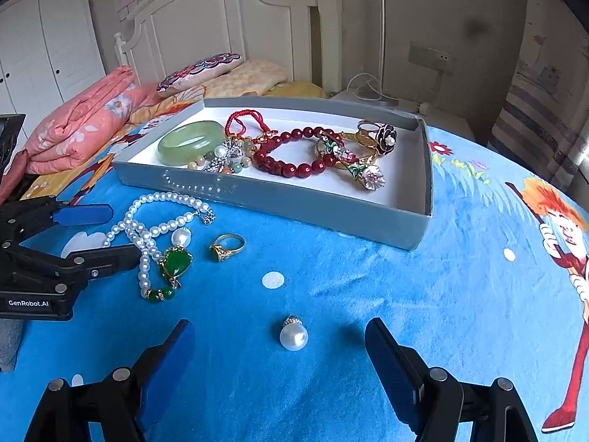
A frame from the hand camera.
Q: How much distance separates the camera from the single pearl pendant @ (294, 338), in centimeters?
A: 11.4 centimeters from the camera.
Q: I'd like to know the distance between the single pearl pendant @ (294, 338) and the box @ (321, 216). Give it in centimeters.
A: About 8.0 centimeters.
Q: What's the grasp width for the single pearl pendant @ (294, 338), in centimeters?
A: It measures about 1.4 centimeters.
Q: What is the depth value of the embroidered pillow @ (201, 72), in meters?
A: Approximately 0.706 meters.
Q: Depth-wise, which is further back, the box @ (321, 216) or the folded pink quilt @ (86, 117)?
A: Looks like the folded pink quilt.
